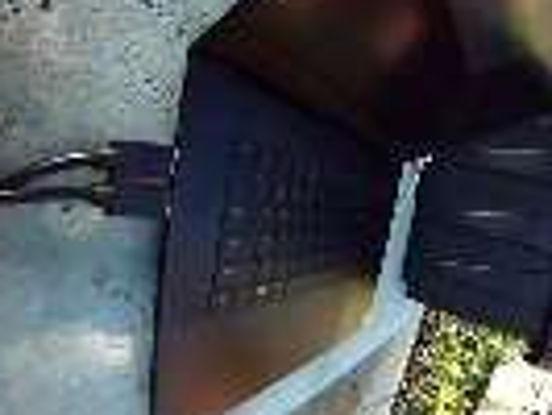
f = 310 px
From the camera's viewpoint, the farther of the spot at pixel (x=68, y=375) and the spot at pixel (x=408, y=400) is the spot at pixel (x=408, y=400).
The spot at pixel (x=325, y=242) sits 28.2 centimeters from the camera.
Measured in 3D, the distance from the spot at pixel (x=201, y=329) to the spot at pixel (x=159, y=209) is 8.2 centimeters.
